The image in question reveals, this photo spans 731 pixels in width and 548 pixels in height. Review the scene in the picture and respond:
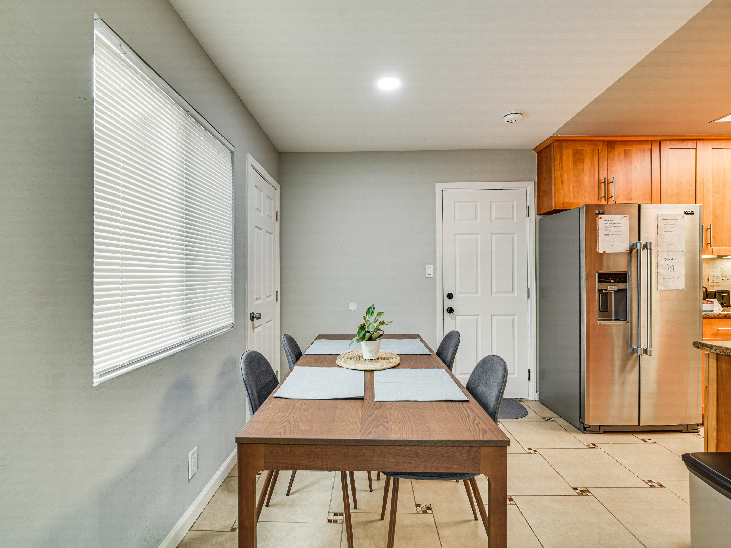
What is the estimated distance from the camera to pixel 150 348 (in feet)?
4.54

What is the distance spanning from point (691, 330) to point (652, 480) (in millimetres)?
1291

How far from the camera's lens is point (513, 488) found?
78.9 inches

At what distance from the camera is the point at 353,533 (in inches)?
64.7

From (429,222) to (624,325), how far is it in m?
1.82

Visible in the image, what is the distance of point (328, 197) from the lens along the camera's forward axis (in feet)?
11.3

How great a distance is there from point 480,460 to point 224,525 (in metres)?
1.40

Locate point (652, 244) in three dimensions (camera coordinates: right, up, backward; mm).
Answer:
(2221, 228, -2686)

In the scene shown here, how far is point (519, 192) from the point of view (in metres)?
3.43

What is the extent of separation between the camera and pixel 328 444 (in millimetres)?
1035

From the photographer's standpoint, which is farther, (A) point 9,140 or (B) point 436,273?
(B) point 436,273

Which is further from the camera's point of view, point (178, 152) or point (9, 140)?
point (178, 152)

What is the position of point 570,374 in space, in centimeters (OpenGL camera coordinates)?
(173, -84, -291)

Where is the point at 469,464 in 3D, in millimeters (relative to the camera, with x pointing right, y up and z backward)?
(314, -578, -1042)

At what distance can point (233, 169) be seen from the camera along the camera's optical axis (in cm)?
225

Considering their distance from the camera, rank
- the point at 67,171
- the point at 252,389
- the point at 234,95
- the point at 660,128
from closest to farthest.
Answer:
the point at 67,171, the point at 252,389, the point at 234,95, the point at 660,128

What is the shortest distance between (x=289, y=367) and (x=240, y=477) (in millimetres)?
1073

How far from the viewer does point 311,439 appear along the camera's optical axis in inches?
40.5

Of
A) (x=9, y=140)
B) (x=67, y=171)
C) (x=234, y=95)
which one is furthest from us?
(x=234, y=95)

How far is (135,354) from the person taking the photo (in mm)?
1286

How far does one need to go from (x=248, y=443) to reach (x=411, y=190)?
2.89m

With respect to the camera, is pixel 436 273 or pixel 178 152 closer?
pixel 178 152

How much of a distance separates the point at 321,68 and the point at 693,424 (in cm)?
379
